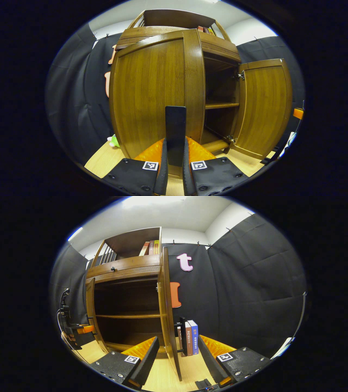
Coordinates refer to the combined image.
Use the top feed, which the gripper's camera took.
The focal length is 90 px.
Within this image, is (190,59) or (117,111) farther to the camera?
(117,111)

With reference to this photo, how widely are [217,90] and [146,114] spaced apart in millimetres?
516

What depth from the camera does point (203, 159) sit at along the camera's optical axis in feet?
0.220

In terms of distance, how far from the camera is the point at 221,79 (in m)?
0.491

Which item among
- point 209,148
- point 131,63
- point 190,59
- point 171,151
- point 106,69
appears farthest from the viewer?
point 106,69

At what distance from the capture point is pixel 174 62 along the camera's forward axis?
0.534 feet

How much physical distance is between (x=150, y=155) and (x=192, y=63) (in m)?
0.178

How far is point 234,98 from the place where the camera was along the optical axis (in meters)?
0.387

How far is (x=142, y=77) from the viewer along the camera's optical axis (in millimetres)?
186

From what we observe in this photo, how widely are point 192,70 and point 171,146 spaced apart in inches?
5.86

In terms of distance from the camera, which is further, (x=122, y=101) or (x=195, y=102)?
(x=122, y=101)

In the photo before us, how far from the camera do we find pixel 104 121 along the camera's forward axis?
2.293 feet

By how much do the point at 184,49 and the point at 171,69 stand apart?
57 millimetres

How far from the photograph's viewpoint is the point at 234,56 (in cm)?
31.0

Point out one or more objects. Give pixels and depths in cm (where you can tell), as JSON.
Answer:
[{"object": "cabinet", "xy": [217, 46], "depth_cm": 28.5}, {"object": "small green toy", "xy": [113, 141], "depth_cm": 43.6}, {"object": "floor", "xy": [102, 162]}]

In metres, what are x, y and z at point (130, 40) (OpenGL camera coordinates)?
(-0.148, 0.235, -0.217)

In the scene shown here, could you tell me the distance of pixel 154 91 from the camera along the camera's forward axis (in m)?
0.179

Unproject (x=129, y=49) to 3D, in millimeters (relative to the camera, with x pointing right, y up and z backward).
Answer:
(-125, 163, -194)
